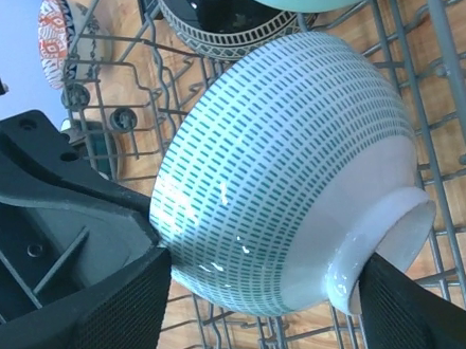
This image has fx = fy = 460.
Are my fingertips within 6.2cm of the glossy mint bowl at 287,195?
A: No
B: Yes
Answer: B: Yes
